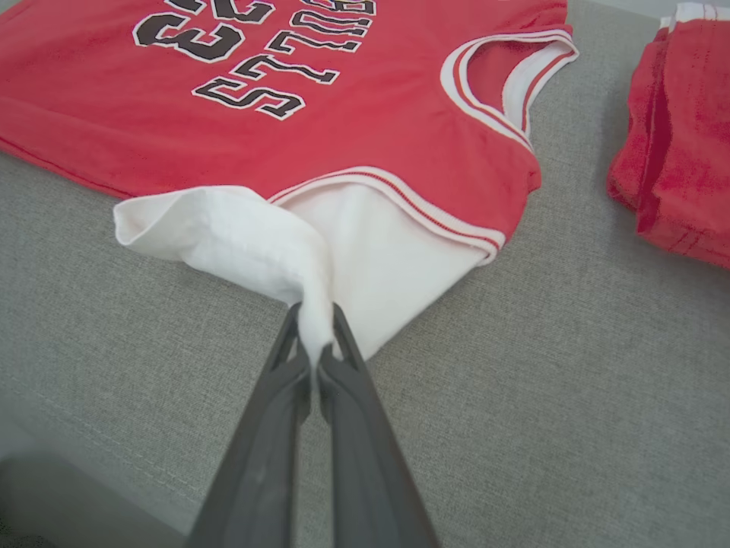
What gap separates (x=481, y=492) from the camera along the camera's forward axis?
0.145 meters

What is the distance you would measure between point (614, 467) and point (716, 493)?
0.040 meters

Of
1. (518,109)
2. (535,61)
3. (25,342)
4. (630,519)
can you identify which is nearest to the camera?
(630,519)

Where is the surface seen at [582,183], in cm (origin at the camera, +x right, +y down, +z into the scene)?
(11.4, -4.8, 20.4)

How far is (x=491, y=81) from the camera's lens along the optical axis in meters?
0.234

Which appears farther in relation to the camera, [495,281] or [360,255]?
[495,281]

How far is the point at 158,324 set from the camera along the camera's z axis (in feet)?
0.544

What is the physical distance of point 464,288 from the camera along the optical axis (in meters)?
0.177

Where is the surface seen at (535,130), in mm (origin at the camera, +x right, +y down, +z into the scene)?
(97, -82, 220)

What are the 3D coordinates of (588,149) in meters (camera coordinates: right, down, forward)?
(0.123, -0.069, 0.215)

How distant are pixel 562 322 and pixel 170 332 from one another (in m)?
0.177

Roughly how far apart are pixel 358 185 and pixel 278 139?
7.8cm

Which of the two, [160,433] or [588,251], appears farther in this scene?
[588,251]

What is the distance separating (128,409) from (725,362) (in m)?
0.267

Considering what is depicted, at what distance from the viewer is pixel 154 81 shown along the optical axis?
8.76 inches

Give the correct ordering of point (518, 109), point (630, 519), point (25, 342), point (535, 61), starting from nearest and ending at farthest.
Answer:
point (630, 519) → point (25, 342) → point (518, 109) → point (535, 61)

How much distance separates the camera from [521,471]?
149 mm

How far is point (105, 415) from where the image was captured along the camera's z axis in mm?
160

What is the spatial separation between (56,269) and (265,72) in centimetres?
16.7

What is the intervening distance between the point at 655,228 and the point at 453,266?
0.275 ft

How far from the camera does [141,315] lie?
0.549 feet

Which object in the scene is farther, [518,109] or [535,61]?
[535,61]

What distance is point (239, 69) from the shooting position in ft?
0.746
